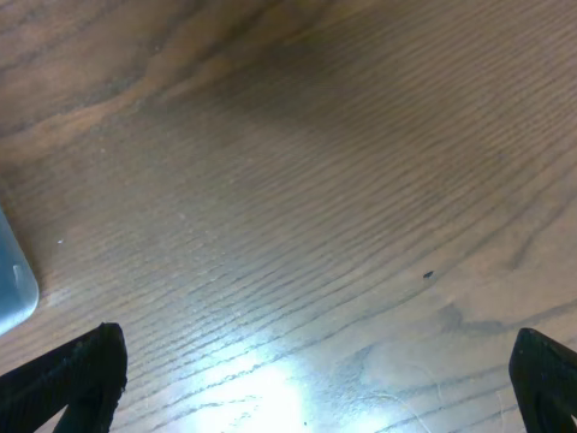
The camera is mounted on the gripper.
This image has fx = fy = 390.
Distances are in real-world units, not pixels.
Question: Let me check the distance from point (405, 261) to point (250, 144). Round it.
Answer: 11 cm.

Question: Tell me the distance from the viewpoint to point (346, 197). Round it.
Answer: 23 cm.

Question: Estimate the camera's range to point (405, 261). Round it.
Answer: 23 cm.

